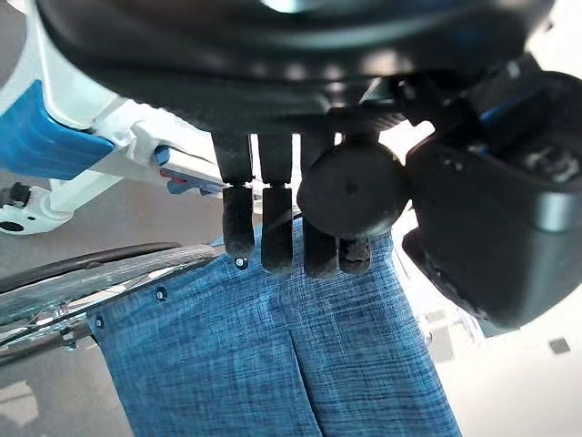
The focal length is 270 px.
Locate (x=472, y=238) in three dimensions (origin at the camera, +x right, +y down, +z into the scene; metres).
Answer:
(0.038, 0.002, 0.062)

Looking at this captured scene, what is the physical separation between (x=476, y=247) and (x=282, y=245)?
0.090m

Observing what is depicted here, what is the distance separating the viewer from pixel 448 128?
0.061 meters

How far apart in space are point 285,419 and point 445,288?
0.746 ft

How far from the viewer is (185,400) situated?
301 mm

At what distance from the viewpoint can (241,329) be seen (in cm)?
26.1

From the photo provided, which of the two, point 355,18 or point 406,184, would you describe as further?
point 406,184

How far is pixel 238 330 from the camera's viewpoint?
26.3 centimetres

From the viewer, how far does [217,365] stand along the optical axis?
273mm

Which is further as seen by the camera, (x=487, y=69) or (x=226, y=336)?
(x=226, y=336)

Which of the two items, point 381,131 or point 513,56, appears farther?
point 381,131

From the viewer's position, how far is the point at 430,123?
0.208 ft

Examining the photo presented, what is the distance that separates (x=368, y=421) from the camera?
8.32 inches

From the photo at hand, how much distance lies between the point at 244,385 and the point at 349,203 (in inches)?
9.66

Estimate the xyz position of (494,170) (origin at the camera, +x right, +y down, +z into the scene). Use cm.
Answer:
(3.6, -1.1, 5.2)

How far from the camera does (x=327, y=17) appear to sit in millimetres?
42

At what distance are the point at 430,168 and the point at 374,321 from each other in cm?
16.3
